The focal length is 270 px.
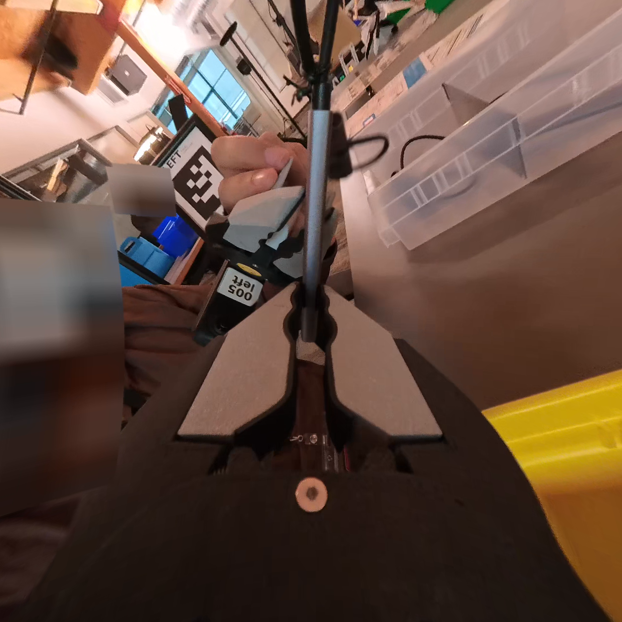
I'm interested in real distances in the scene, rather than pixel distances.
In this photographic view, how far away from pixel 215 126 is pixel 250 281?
544.7cm

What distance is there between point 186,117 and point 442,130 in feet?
7.96

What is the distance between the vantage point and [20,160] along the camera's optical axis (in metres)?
3.21

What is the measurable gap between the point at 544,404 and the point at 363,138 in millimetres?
421

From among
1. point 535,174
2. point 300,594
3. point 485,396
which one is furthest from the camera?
point 535,174

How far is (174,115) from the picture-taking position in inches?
78.30

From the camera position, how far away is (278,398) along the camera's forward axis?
73 millimetres

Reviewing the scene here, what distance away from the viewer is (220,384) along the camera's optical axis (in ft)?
0.25

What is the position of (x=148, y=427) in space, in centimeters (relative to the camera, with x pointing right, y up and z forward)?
(-4.0, -2.9, 6.5)

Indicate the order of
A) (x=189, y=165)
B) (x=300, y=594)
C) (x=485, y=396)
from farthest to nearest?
(x=189, y=165)
(x=485, y=396)
(x=300, y=594)

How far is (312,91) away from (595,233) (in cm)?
25.3

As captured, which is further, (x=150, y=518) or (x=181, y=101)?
(x=181, y=101)

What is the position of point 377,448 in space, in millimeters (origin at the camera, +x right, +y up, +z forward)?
(16, -33, 64)

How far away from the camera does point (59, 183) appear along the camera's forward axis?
3852 mm

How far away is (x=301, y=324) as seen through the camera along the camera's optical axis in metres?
0.14

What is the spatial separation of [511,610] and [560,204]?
1.060ft

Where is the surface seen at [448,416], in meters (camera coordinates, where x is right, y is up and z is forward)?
(0.035, -0.027, 0.069)

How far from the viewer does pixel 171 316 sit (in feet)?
1.29

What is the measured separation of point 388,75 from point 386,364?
1169mm

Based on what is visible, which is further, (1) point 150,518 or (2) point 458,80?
(2) point 458,80

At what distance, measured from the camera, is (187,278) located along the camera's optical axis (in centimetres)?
167.5

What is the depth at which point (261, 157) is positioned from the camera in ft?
0.59
